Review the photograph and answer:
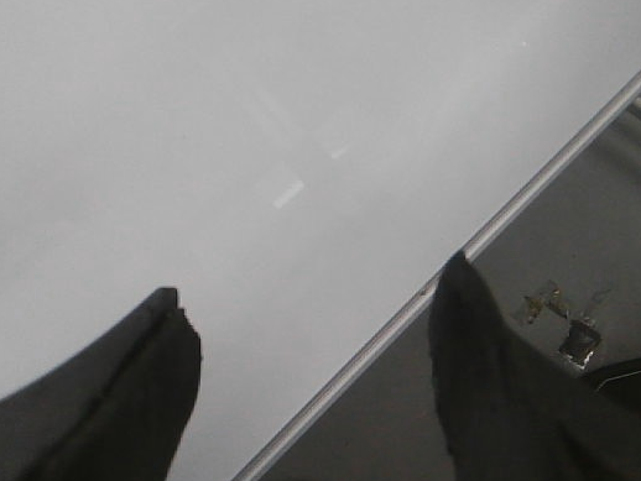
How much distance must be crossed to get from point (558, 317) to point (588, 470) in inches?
43.72

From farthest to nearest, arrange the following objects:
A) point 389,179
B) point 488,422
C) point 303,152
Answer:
point 389,179, point 303,152, point 488,422

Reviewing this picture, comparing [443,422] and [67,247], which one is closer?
[443,422]

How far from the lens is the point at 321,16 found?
1.009ft

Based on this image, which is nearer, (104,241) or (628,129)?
(104,241)

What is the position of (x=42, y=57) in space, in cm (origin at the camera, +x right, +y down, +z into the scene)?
(-11.7, -7.7, 25.0)

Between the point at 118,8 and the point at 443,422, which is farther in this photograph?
the point at 118,8

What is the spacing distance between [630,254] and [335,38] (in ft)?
3.241

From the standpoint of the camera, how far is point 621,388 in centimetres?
94.9

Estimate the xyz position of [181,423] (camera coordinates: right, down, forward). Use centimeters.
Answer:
(-2.5, 3.2, 11.1)

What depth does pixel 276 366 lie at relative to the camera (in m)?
0.396

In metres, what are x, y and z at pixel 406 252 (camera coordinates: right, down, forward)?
(0.058, 0.008, 0.414)

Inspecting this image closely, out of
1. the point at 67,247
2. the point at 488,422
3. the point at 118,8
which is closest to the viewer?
the point at 488,422

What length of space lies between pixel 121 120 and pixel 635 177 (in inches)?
44.40

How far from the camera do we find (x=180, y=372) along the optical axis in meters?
0.108

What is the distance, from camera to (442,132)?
387mm

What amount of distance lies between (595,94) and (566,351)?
73.7cm

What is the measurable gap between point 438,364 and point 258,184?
0.229 meters

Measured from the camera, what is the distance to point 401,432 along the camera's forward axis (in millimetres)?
1079

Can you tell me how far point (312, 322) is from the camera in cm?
39.6

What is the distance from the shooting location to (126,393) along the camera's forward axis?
8.9cm

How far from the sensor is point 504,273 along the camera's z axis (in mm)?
1142

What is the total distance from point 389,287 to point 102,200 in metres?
0.206
